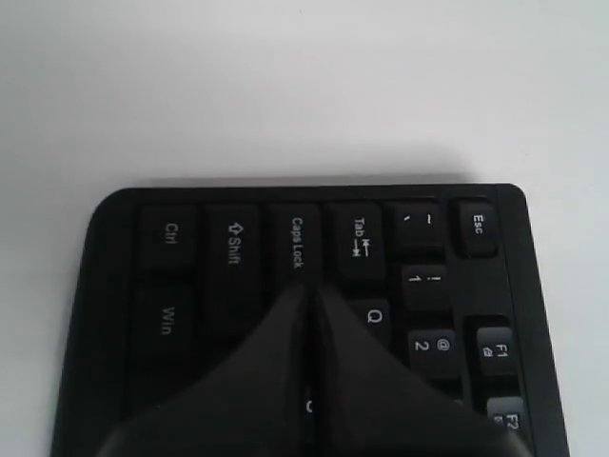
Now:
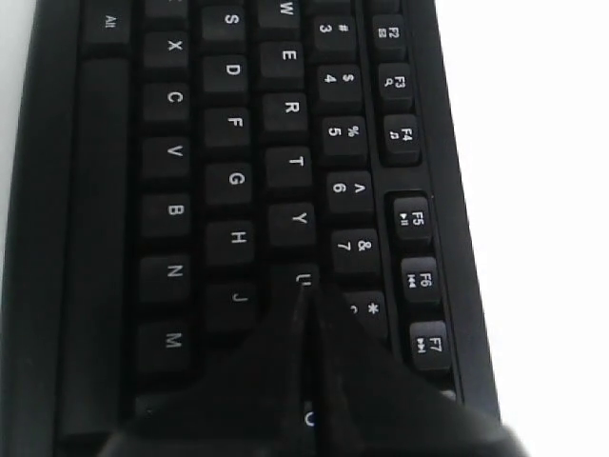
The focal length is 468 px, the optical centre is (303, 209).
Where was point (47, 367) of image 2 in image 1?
out of view
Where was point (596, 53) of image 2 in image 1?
out of view
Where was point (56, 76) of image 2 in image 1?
out of view
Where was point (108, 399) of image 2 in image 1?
out of view
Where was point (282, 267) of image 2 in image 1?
out of view
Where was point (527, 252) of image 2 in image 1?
out of view
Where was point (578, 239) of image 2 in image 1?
out of view
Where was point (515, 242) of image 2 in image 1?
out of view
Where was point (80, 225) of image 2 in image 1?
out of view
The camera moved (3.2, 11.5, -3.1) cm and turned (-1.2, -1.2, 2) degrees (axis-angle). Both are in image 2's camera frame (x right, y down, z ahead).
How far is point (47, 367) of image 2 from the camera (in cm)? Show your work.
Same point in image 1: out of view, so can't triangulate
Depth by eye: about 13.2 cm
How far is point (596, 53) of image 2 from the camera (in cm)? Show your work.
Same point in image 1: out of view, so can't triangulate
Depth by eye: about 19.7 cm
